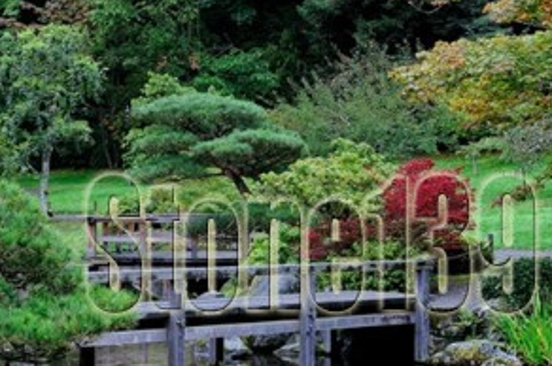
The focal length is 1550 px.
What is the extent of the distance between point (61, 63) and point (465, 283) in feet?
32.6

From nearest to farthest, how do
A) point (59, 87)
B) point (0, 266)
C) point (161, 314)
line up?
1. point (0, 266)
2. point (161, 314)
3. point (59, 87)

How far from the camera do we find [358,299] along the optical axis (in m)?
15.7

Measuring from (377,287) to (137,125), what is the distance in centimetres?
1426

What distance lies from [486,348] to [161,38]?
17.9 metres

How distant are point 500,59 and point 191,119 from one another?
17.5 ft

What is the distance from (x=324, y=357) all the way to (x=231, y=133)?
3.61 meters

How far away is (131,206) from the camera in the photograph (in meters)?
22.5

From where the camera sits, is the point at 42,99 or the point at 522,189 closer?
the point at 522,189

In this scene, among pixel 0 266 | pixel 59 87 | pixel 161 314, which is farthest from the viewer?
pixel 59 87

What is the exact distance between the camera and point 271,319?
49.8 ft

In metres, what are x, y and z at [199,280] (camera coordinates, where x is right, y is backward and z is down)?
(-0.96, -19.73, 1.23)

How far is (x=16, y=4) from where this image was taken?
112 ft

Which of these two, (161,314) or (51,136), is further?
(51,136)

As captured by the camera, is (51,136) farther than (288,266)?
Yes

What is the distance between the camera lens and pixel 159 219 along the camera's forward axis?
63.8ft

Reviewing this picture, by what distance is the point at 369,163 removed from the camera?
1799cm

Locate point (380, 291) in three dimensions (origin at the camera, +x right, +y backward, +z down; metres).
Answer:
(1.08, -15.96, 1.12)

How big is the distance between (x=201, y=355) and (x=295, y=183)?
7.32 ft

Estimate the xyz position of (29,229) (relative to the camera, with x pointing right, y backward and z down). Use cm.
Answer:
(-155, -1000, 29)

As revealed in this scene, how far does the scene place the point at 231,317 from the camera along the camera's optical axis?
15.1 m

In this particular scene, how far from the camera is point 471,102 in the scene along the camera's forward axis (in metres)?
15.1

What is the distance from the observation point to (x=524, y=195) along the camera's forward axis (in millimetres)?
15831
